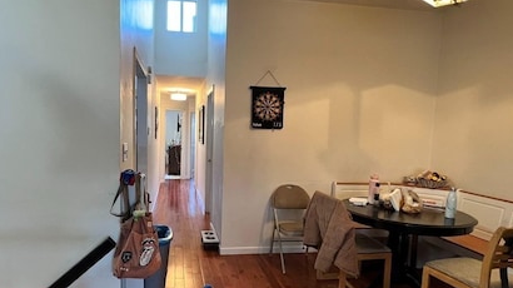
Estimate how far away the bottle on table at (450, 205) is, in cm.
273.8
